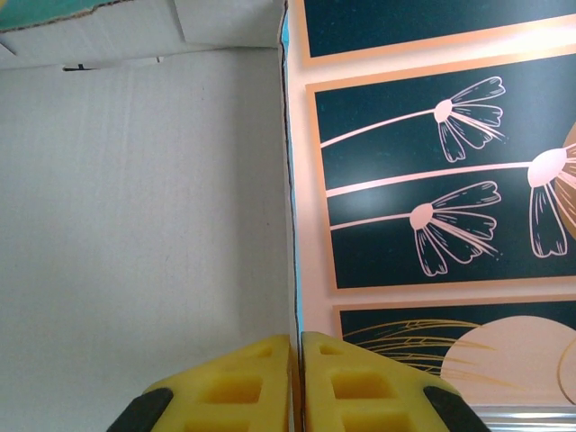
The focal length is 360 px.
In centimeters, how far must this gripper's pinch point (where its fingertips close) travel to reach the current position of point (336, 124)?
43.4

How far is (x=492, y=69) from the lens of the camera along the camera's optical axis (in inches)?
17.29

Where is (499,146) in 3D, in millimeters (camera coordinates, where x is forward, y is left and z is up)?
(470, -283, 98)

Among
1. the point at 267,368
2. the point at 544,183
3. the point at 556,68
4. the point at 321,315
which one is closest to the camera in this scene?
the point at 267,368

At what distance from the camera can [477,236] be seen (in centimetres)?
51.9

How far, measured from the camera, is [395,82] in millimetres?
460

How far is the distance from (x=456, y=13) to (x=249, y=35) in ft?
1.384

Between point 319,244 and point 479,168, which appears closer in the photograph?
point 479,168

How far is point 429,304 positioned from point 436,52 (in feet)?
1.222

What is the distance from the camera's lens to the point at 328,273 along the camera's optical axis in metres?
0.575

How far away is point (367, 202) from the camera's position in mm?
523

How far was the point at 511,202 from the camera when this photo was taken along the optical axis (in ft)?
1.623

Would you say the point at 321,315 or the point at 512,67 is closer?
the point at 512,67

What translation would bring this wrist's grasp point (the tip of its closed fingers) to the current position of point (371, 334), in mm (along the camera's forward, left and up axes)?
(515, -141, -162)

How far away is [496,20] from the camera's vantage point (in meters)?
0.420

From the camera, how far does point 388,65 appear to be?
454mm

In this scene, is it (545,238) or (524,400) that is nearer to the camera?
(545,238)

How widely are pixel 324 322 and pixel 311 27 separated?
0.453 m

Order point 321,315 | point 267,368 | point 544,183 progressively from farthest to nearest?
point 321,315
point 544,183
point 267,368

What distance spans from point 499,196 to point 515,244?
8.0cm

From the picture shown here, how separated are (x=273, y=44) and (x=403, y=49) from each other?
1.295 ft

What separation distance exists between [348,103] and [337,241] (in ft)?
0.669

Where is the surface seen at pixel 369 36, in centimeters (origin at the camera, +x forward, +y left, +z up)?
(44.5, -10.3, 23.1)

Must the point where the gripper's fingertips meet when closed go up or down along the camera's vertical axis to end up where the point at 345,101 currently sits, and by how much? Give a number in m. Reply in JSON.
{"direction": "up", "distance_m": 0.194}

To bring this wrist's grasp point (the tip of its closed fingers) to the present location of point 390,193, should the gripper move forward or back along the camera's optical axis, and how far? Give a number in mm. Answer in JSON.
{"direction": "forward", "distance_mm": 421}

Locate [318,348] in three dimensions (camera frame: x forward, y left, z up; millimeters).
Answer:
(80, -7, -29)

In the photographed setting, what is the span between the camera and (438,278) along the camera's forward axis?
552 mm
